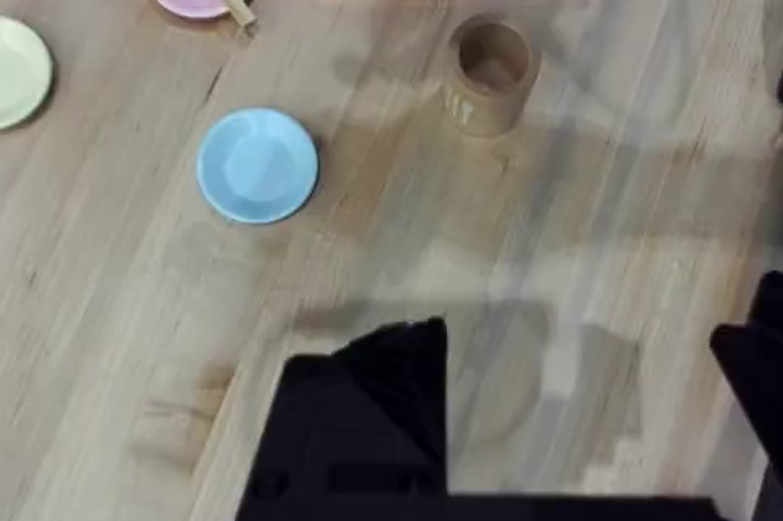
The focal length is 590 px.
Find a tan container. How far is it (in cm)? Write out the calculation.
Location: (494, 58)
Opposite edges: (445, 58), (528, 94)
Size in pixels = sqrt((528 - 445)**2 + (94 - 58)**2) = 90 px
Physical size ~ 5.5 cm
Depth = focal length * physical size / size in pixels = 590 * 5.5 / 90 = 36.1 cm
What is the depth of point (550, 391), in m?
0.397
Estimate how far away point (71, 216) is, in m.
0.390
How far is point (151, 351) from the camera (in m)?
0.383
